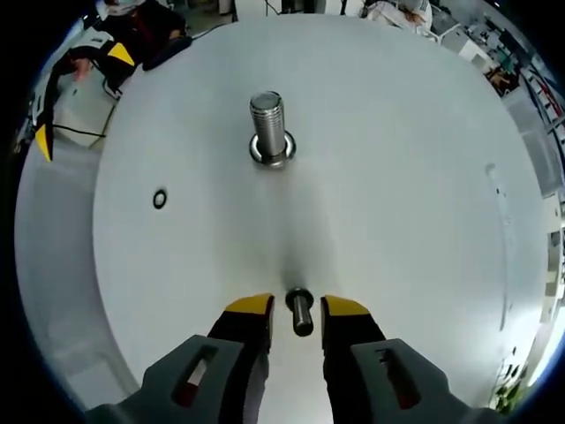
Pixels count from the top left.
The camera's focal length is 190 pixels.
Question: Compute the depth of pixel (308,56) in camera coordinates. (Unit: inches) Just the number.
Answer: 7.4

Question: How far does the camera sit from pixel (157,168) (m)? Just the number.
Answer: 0.156

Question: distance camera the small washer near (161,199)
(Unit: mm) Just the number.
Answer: 150

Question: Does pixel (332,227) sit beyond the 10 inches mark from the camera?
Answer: nope

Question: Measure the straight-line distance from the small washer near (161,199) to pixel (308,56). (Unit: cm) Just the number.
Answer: 25.4

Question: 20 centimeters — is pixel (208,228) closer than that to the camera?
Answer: yep

